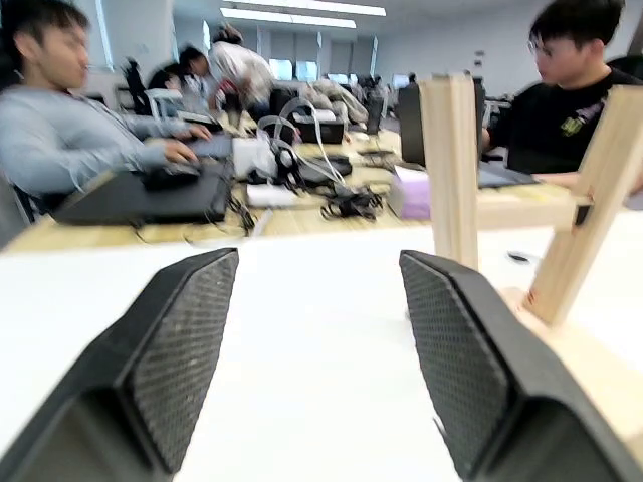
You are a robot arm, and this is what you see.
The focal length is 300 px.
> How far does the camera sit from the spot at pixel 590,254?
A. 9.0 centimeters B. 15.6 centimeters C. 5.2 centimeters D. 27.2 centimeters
D
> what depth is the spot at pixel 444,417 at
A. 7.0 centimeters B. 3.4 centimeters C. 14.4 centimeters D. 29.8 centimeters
A
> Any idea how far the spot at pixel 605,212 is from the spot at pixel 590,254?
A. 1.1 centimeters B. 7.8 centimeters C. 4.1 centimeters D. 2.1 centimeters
C
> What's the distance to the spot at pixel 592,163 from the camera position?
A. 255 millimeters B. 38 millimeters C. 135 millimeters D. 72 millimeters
A
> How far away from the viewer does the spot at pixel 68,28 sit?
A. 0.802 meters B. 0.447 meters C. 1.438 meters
A
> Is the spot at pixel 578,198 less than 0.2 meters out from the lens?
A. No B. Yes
A
